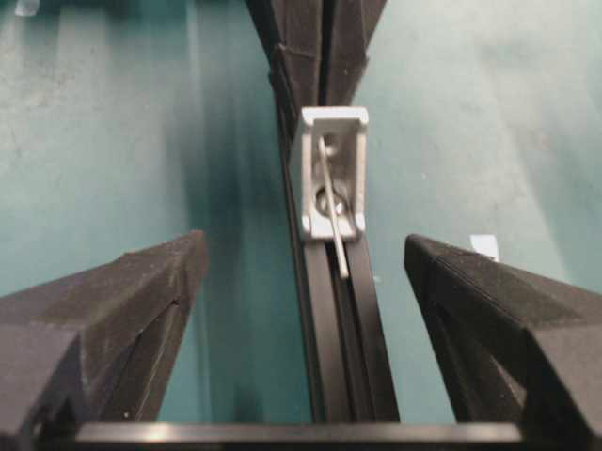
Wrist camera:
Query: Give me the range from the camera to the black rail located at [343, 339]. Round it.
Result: Estimated at 17 cm.
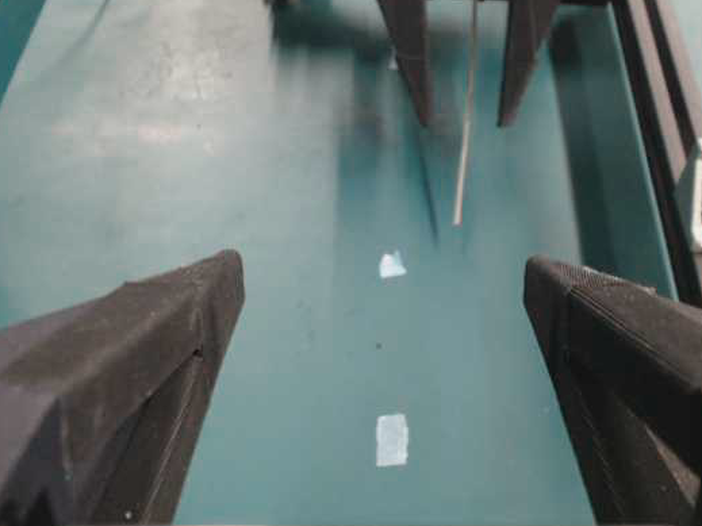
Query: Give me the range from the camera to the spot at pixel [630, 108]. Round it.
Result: Estimated at 39 cm.
